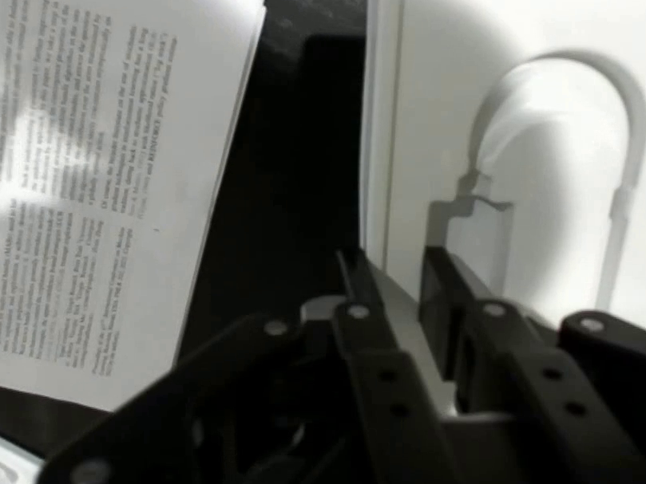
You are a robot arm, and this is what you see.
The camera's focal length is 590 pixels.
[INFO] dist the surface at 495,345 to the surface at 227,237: 17.5 cm
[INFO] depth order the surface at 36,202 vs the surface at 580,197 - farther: the surface at 36,202
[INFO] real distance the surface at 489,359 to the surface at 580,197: 7.7 cm
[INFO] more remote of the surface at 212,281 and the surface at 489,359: the surface at 212,281
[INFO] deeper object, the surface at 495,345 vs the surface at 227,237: the surface at 227,237
